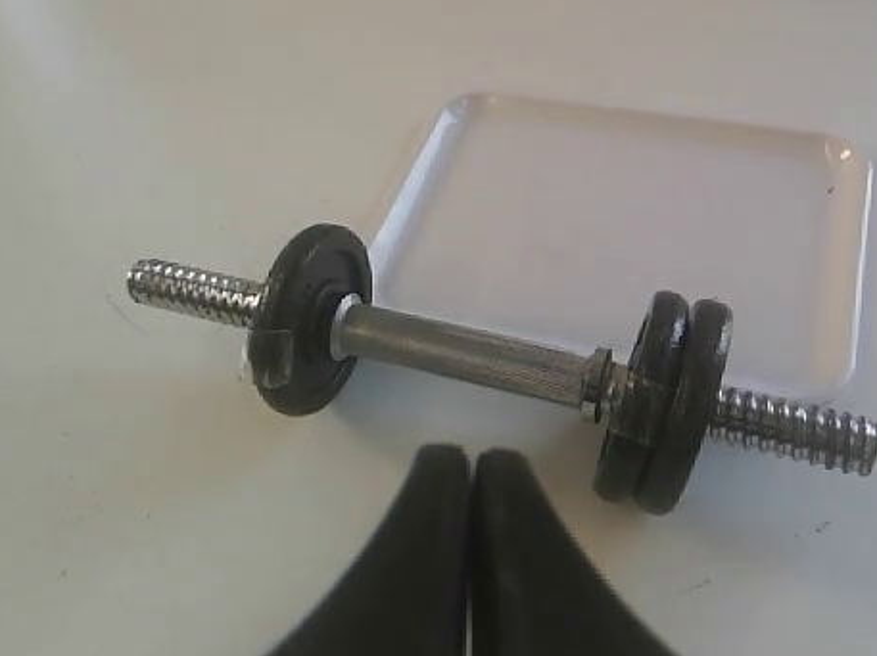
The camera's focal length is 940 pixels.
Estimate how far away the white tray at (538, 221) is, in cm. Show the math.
Physical size ≈ 25.8 cm
Opposite edges: (407, 178), (861, 277)
Size in the image = sqrt((861 - 407)^2 + (277 - 178)^2) = 465 px
Distance from the camera = focal length * physical size / size in the image = 940 * 25.8 / 465 = 52.2 cm
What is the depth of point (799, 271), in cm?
49.4
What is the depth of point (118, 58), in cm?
71.1
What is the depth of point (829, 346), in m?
0.460
